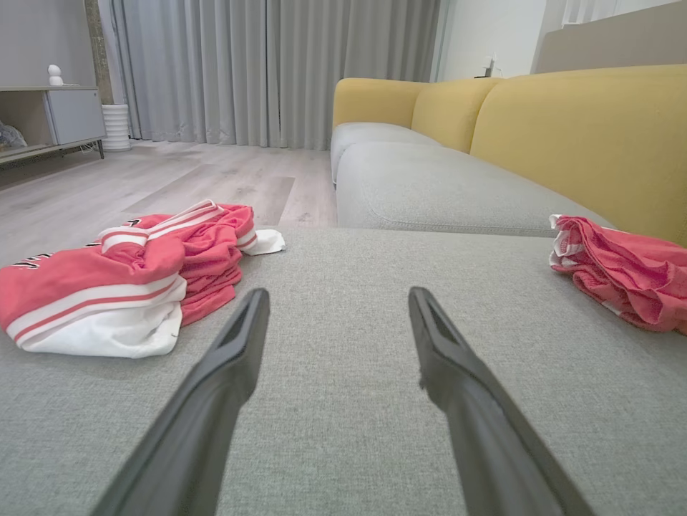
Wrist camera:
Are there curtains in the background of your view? Yes, there are.
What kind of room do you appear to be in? It looks like a living room with a sofa and curtains.
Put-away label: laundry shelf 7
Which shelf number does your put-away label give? Shelf 7
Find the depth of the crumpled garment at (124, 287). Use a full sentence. Seen from the camera, the crumpled garment at (124, 287) lies at a depth of 23.8 cm.
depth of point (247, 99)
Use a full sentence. The distance between the camera and point (247, 99) comes out to 360.0 cm.
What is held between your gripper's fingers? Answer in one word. Nothing
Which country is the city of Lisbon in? Portugal
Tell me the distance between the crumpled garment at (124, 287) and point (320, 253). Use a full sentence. The distance separating the crumpled garment at (124, 287) and point (320, 253) is roughly 20.8 cm.
